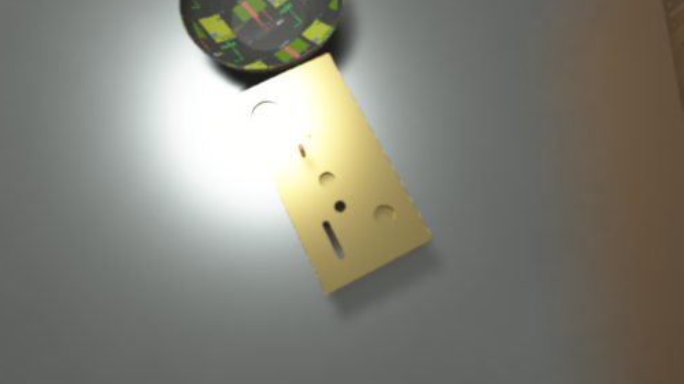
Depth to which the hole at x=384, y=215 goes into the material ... 8 mm
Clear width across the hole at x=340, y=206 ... 12 mm
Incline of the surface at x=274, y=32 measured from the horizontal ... 0°
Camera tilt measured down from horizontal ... 78°
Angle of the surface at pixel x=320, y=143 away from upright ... 89°
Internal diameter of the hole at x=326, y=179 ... 16 mm
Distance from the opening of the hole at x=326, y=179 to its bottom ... 9 mm
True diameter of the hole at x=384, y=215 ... 20 mm
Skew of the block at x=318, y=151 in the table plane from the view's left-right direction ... 63°
